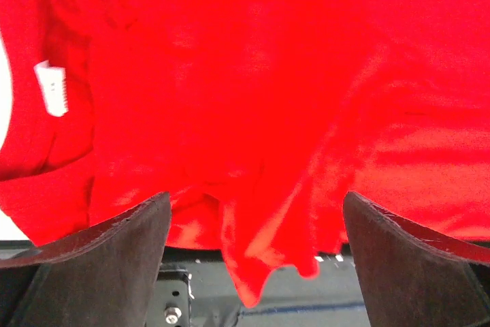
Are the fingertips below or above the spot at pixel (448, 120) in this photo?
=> The fingertips appear below the spot at pixel (448, 120) in the photo.
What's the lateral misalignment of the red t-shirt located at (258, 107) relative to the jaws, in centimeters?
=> 0.1 centimeters right, approximately.
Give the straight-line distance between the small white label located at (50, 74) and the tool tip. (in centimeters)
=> The gap is 13.4 centimeters.
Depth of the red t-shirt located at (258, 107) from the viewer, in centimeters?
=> 20.0 centimeters, roughly.
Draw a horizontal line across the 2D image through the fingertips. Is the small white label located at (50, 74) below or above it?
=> In the 2D image, the small white label located at (50, 74) is above the fingertips.
